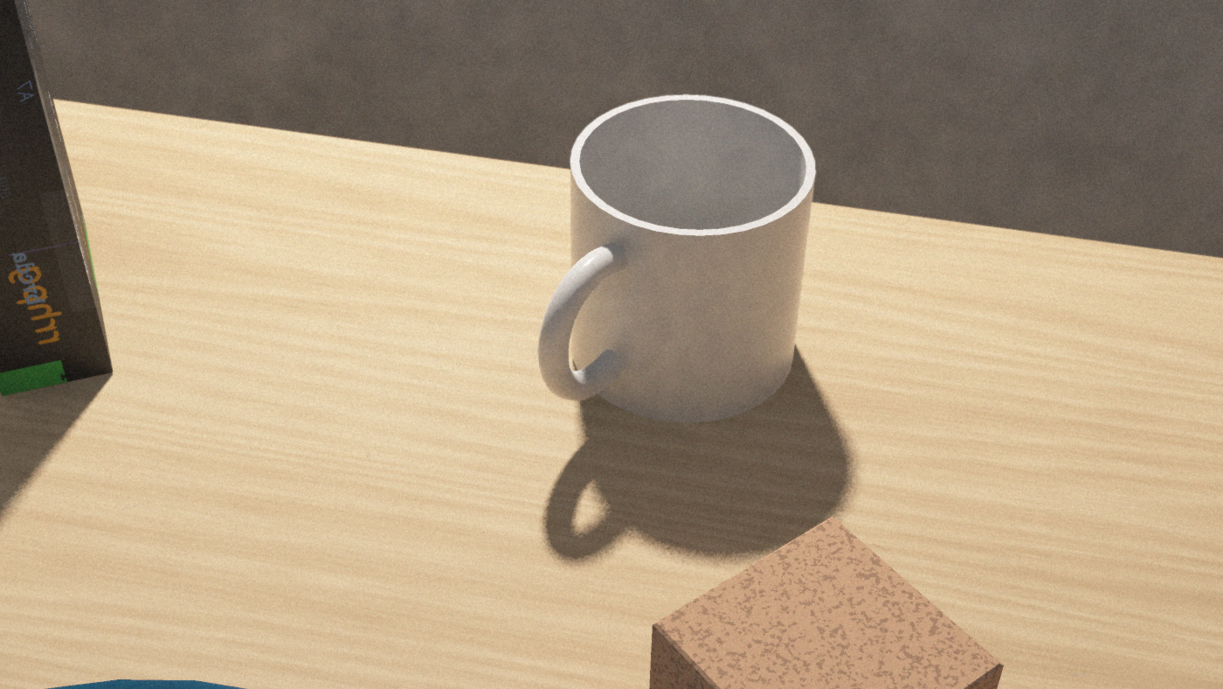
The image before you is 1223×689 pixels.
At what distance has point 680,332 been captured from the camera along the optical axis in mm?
522

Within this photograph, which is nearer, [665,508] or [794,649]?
[794,649]

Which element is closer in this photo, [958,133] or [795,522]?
[795,522]

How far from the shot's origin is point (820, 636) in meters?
0.386

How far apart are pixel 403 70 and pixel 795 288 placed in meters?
0.517

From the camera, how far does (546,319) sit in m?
0.498

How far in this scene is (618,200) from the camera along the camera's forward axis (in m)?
0.573

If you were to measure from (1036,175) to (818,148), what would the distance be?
0.432ft

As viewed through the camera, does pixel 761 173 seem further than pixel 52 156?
Yes

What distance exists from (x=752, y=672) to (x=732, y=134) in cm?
23.9

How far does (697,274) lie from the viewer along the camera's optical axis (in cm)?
50.5

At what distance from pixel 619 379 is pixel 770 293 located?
6.3 centimetres

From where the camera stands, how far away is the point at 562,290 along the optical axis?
0.496 meters

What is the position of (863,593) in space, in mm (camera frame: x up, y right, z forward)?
(-63, 64, 397)

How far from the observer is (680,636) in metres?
0.385

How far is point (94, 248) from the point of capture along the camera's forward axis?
0.619m

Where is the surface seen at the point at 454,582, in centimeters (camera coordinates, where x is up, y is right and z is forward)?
(-7.5, -4.9, 49.4)

